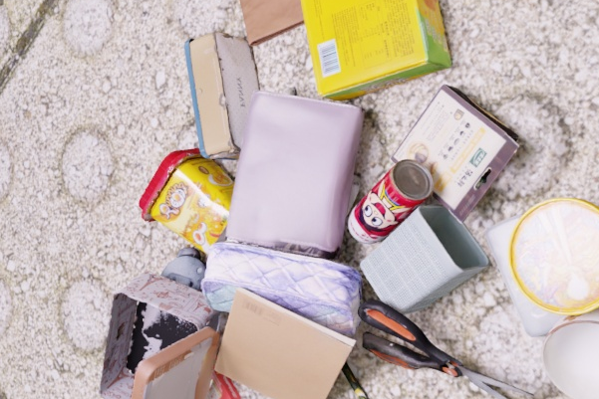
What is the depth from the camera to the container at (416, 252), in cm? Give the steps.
Edge pixels: (373, 290), (467, 228)
Real span across the view ≈ 13.3 cm
Apparent span = sqrt((467 - 373)^2 + (290 - 228)^2) = 113 px
Focal length ≈ 910 px
Distance from the camera = focal length * real span / apparent span = 910 * 13.3 / 113 = 107.1 cm
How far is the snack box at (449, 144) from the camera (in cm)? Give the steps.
Edge pixels: (500, 121), (439, 201)
Real span across the view ≈ 11.8 cm
Apparent span = sqrt((500 - 439)^2 + (201 - 121)^2) = 101 px
Distance from the camera = focal length * real span / apparent span = 910 * 11.8 / 101 = 106.3 cm
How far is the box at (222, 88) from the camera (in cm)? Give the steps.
Edge pixels: (216, 32), (235, 159)
Real span across the view ≈ 17.5 cm
Apparent span = sqrt((235 - 216)^2 + (159 - 32)^2) = 128 px
Distance from the camera = focal length * real span / apparent span = 910 * 17.5 / 128 = 124.4 cm
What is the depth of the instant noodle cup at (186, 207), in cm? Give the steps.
Edge pixels: (150, 180), (226, 224)
Real span across the view ≈ 12.1 cm
Apparent span = sqrt((226 - 150)^2 + (224 - 180)^2) = 88 px
Distance from the camera = focal length * real span / apparent span = 910 * 12.1 / 88 = 125.1 cm
